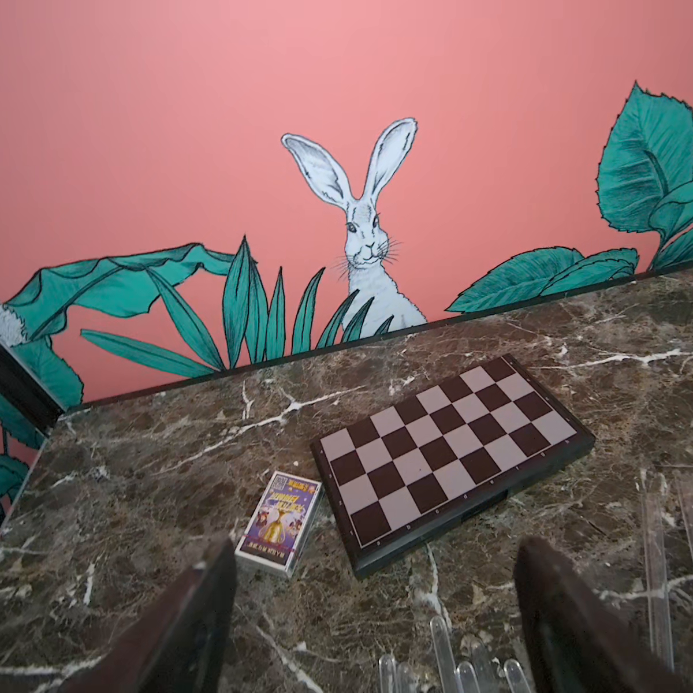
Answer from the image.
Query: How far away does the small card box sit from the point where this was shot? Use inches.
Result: 15.2
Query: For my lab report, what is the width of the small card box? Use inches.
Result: 2.5
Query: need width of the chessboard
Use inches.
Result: 5.7
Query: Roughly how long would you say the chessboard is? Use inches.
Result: 10.9
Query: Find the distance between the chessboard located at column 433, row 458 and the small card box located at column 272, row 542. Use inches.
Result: 7.2
